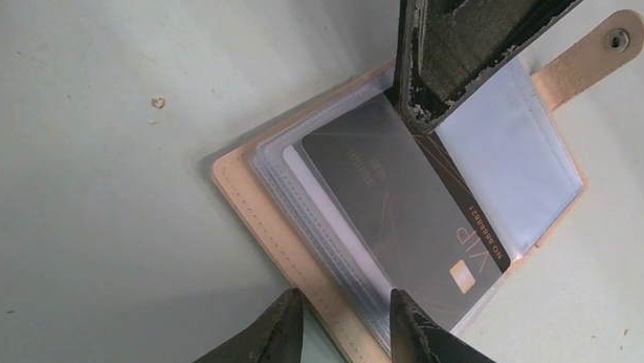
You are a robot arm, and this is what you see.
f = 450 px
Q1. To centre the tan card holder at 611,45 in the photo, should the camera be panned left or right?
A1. right

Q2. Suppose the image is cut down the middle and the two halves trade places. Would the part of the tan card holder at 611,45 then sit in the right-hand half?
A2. no

